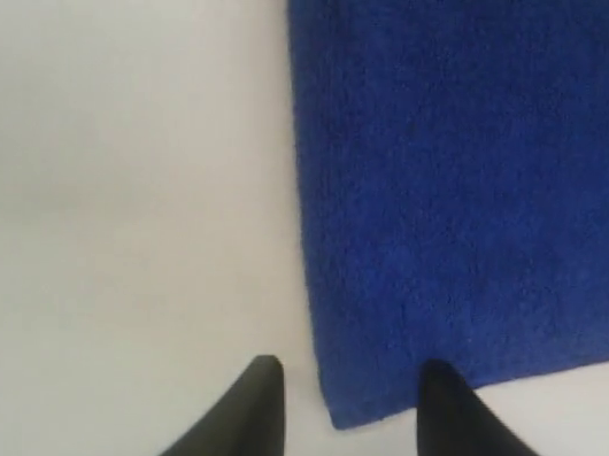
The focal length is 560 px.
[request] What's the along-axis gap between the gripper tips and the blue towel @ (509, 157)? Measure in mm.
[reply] 48mm
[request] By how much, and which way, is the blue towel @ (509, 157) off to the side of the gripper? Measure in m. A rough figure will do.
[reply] right by 0.04m
